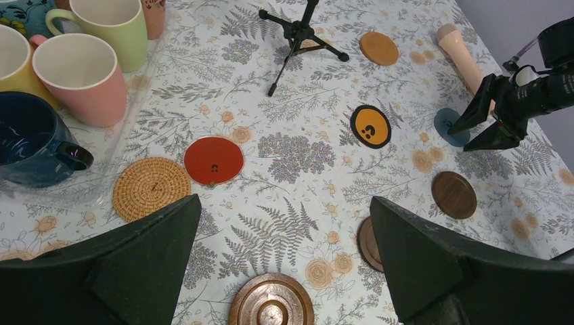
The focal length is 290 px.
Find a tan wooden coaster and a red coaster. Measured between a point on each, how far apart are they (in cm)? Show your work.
Tan wooden coaster: at (271, 300), depth ≈ 37.3 cm
Red coaster: at (214, 155), depth ≈ 43.6 cm
Difference across the image ≈ 21.0 cm
Depth difference = 43.6 − 37.3 = 6.3 cm
Distance = √(difference across the image² + depth difference²) = √(21.0² + 6.3²) = 21.9 cm
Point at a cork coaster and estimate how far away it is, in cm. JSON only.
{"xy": [154, 183], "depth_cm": 39.7}
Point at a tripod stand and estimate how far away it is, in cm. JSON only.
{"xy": [298, 30], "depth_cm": 49.6}
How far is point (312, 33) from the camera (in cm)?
50.9
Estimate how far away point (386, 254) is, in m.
0.126
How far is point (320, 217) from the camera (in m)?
0.442
